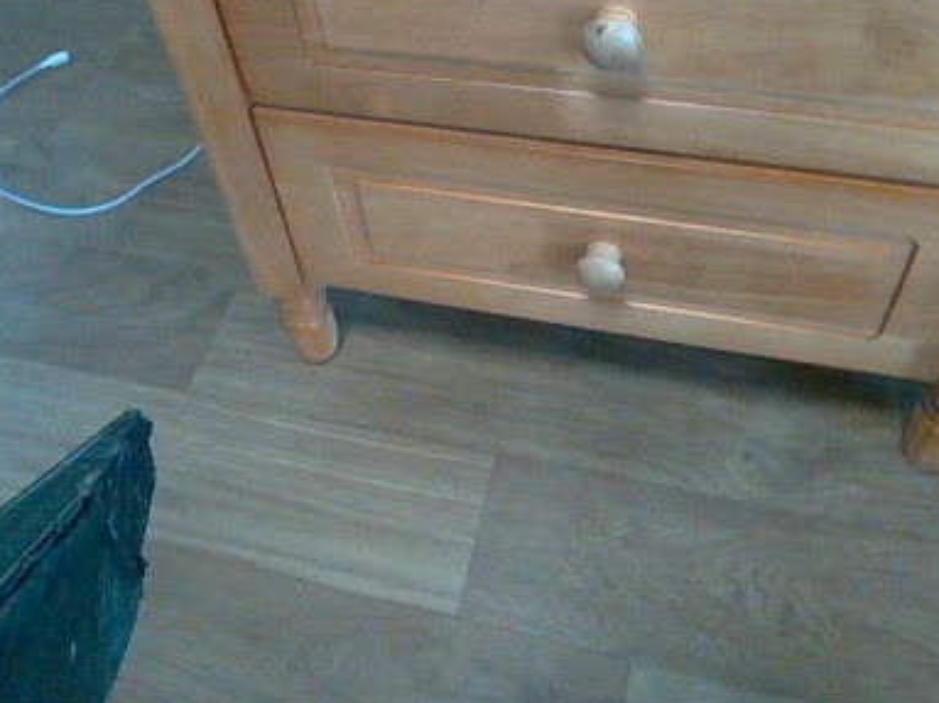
Input: Is the claw right of the drawer at (731, 255)?
Output: No
Input: Along the gripper's pointing axis, does a displacement of 45 centimetres bring the fingertips beyond the plane level with the drawer at (731, 255)?
Output: Yes
